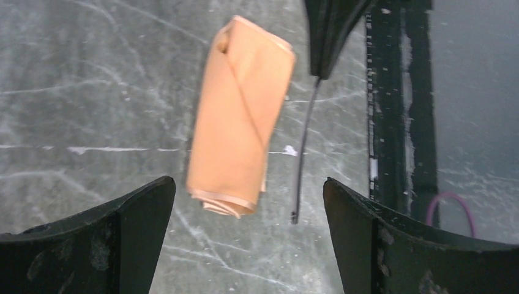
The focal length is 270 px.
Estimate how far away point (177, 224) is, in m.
0.36
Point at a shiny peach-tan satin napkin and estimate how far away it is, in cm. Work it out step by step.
Location: (251, 59)
Edge pixels: (215, 211), (259, 27)
Span in the image = sqrt((259 - 215)**2 + (211 - 27)**2) = 189 px
Real span ~ 25.8 cm
Depth = focal length * real span / span in the image = 270 * 25.8 / 189 = 36.9 cm
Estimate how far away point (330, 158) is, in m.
0.41
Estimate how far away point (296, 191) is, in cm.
39.3
